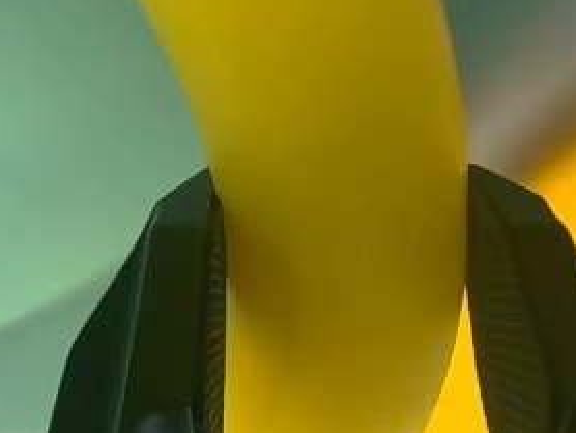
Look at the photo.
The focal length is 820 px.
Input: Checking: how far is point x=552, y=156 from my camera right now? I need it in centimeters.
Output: Roughly 19.2 centimeters
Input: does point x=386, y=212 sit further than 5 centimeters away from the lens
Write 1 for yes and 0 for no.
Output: 1
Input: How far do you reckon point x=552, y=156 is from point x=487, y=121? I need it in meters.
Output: Roughly 0.019 meters
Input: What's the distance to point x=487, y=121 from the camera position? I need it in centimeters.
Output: Roughly 18.7 centimeters
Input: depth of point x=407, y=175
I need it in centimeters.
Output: Roughly 10.7 centimeters
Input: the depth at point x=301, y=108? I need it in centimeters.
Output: Roughly 9.9 centimeters
